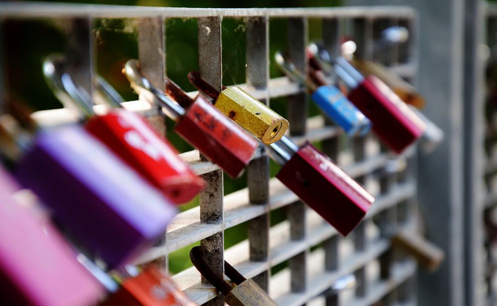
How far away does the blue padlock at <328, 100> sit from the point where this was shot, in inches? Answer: 15.6 in
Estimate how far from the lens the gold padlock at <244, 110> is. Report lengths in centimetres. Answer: 31.0 cm
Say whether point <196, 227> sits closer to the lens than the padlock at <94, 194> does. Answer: no
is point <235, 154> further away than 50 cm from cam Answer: no
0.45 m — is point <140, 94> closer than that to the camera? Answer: yes
